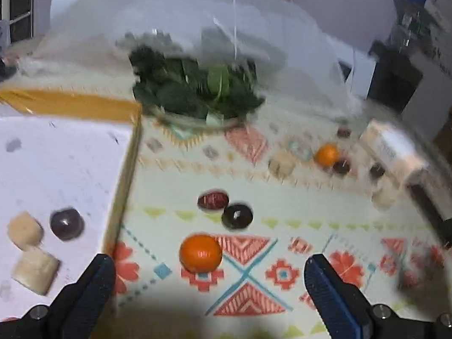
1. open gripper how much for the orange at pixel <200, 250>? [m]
The real-world width of the orange at pixel <200, 250> is close to 0.034 m.
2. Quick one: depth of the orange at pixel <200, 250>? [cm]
The orange at pixel <200, 250> has a depth from the camera of 20.0 cm.
